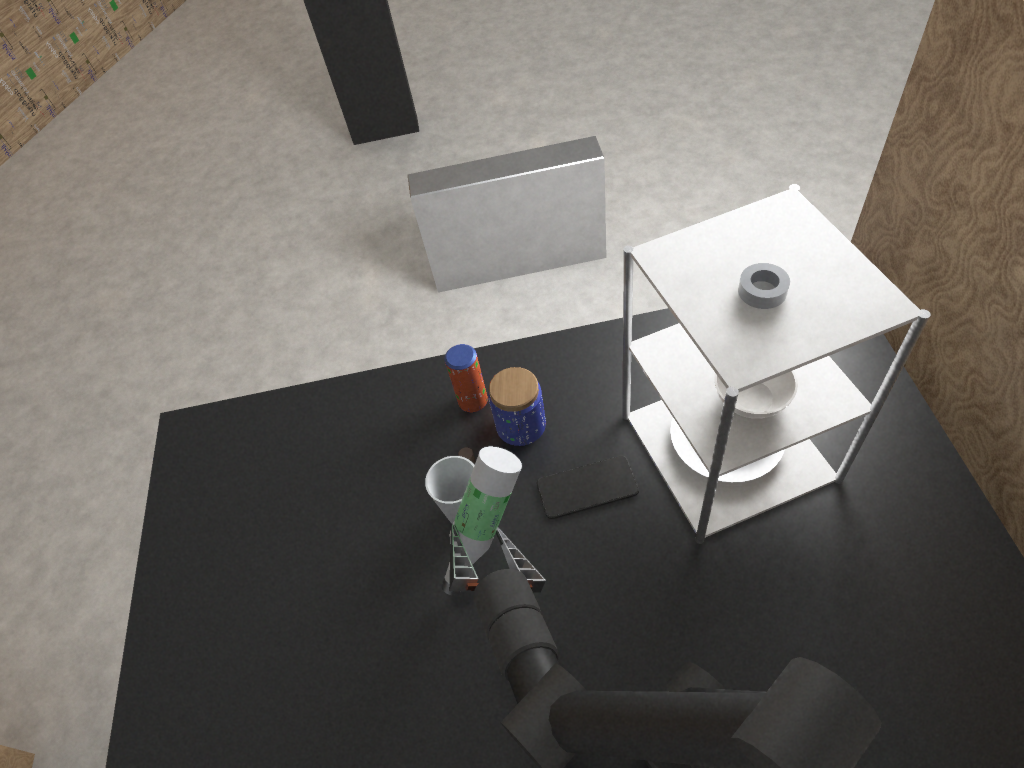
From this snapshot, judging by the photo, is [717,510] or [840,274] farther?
[717,510]

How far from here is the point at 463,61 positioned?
140.03 inches

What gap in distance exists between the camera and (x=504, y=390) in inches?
45.13

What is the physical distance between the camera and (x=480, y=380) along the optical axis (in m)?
1.218

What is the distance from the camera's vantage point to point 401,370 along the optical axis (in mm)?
1347

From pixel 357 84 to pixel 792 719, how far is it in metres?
3.036

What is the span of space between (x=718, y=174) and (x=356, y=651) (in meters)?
2.409

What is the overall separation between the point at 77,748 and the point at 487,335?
164.8 cm

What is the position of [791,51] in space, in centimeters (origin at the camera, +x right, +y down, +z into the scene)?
(126.8, -150.8, 327.6)

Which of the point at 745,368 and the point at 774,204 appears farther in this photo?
the point at 774,204

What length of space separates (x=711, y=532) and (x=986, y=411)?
1.389 feet

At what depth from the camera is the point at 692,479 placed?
44.81 inches

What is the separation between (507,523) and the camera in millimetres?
1140

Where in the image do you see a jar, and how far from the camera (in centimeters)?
(517,406), 112.7 centimeters

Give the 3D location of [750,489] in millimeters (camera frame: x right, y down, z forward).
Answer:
(369, 163, 1117)

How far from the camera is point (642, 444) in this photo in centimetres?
119.4

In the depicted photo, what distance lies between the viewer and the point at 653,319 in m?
1.346

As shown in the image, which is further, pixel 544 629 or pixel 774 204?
pixel 774 204
